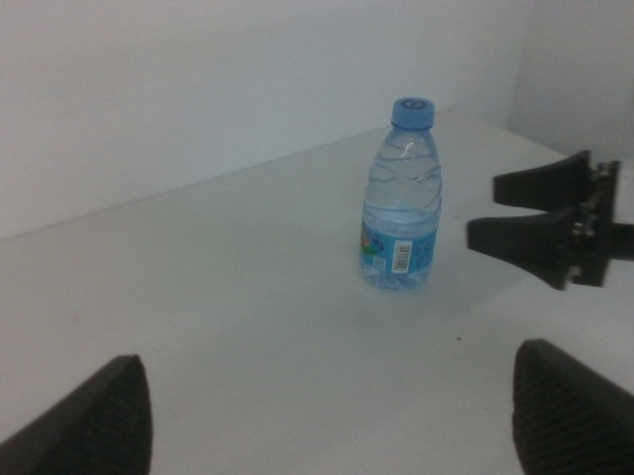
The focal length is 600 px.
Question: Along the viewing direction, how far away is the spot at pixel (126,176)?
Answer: 628 mm

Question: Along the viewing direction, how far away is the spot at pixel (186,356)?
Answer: 472 mm

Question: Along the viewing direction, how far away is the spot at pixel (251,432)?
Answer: 409 mm

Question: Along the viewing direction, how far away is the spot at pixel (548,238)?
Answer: 381 mm

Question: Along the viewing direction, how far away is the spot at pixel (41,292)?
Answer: 541 mm

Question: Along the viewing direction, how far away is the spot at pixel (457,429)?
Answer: 412 mm

